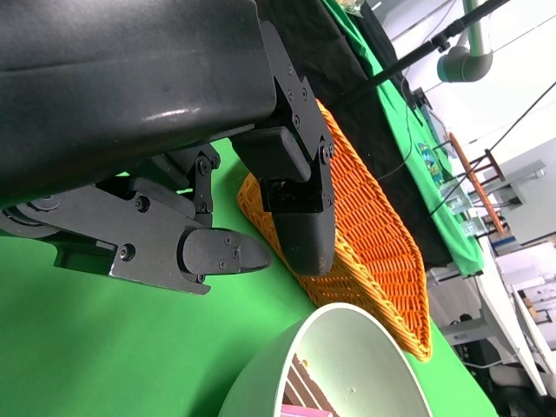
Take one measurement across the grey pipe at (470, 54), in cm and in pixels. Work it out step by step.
Real size ≈ 15.9 cm
Opposite edges: (457, 43), (488, 71)
Size in pixels = √((488 - 457)² + (71 - 43)²) = 42 px
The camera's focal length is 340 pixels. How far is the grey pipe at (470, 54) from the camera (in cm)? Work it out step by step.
Depth = focal length · real size / size in pixels = 340 · 15.9 / 42 = 128.7 cm
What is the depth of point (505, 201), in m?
1.33
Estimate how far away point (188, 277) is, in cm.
10.5
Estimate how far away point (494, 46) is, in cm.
155.4
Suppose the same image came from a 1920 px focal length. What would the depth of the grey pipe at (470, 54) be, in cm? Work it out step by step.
Depth = focal length · real size / size in pixels = 1920 · 15.9 / 42 = 726.9 cm
